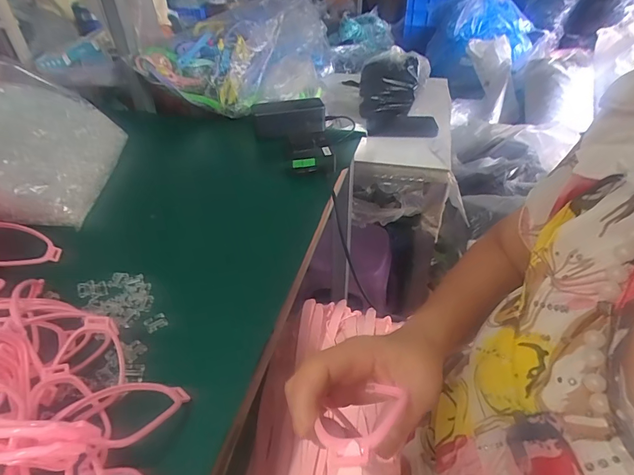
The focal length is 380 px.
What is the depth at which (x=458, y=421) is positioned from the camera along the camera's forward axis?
0.316m

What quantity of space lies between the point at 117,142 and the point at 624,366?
0.726 meters

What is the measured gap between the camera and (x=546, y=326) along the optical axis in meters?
0.241

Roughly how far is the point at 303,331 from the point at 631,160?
39.9cm

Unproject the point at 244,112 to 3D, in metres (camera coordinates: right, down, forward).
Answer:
(-0.144, -0.250, 0.768)

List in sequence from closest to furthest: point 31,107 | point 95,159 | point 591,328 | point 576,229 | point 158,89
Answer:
point 591,328
point 576,229
point 95,159
point 31,107
point 158,89

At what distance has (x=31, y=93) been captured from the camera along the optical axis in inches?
26.79

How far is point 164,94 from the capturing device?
0.788 meters

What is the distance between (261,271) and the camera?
3.003 ft

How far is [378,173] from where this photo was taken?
0.791m

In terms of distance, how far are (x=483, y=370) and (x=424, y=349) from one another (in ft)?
0.169

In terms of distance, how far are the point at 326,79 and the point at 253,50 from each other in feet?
1.491

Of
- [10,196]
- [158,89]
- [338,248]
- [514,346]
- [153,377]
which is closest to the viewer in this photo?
[514,346]

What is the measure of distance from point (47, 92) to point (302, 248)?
56.9cm

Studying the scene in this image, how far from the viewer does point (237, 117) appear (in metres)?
0.779

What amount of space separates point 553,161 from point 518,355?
153.0cm

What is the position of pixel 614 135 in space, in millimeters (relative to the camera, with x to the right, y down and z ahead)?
(173, -59, 224)

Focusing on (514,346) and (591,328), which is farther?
(514,346)

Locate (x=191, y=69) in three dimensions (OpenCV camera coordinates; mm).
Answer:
(-248, -331, 759)

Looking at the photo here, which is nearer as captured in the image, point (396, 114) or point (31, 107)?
point (31, 107)

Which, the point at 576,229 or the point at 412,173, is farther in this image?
the point at 412,173

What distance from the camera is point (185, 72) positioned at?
759mm

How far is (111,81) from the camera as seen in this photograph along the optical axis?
80.4cm
